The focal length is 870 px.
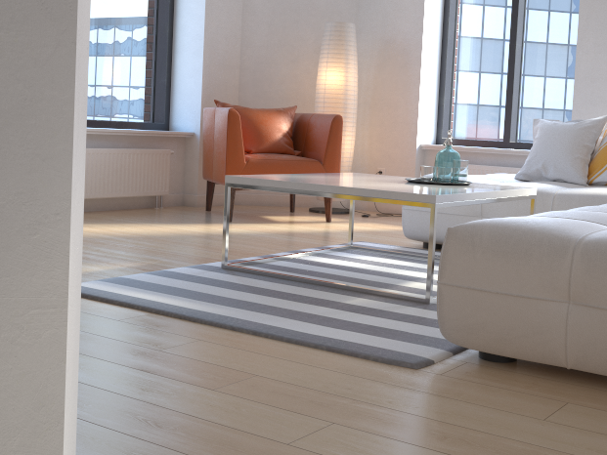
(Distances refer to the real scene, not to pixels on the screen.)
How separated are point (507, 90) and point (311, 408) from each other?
5.35 m

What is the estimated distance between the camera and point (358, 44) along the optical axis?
7.40m

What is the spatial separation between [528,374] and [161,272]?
1.87 m

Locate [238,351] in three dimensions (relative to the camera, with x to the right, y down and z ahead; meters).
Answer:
(-0.19, 0.37, 2.64)

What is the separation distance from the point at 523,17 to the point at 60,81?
21.6 ft

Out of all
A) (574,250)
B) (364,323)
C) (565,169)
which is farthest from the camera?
(565,169)

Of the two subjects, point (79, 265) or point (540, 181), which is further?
point (540, 181)

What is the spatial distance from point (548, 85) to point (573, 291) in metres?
4.87

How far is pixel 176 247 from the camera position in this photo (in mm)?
4751

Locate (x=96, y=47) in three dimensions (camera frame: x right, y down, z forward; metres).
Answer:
(-1.57, -1.37, 6.64)

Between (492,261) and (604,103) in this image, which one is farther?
(604,103)

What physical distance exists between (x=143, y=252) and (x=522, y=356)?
2.51 meters

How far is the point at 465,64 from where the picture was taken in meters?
7.32

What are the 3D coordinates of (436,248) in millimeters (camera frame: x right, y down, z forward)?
(796, 126, 5160)

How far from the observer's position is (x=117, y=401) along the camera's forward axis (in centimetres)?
214

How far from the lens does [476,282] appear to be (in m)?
2.54

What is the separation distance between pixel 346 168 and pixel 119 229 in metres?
2.26

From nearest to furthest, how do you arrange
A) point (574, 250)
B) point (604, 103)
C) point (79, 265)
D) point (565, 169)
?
point (79, 265)
point (574, 250)
point (565, 169)
point (604, 103)

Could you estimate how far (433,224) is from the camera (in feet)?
11.1

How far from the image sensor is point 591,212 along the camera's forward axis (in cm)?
303

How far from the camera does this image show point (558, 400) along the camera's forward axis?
7.45 ft

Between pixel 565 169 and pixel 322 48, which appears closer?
pixel 565 169

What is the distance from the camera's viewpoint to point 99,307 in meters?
3.18
